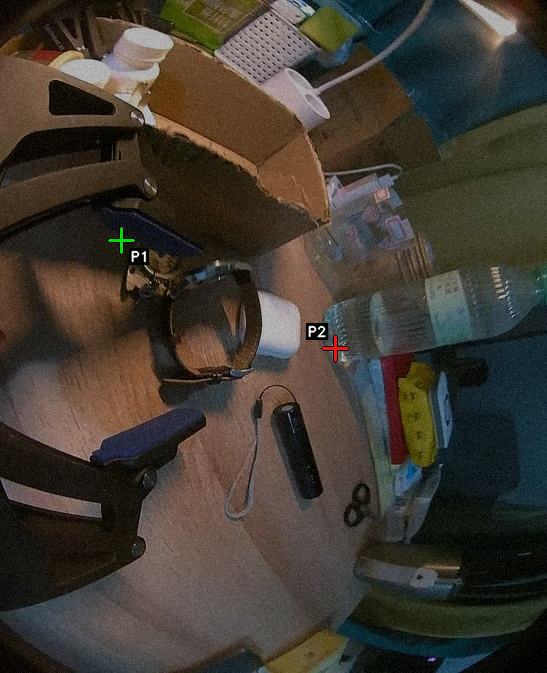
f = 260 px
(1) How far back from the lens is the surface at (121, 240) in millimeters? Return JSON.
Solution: {"estimate_mm": 126}
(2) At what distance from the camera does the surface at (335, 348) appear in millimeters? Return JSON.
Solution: {"estimate_mm": 248}
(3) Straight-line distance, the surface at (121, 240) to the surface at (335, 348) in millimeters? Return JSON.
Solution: {"estimate_mm": 205}
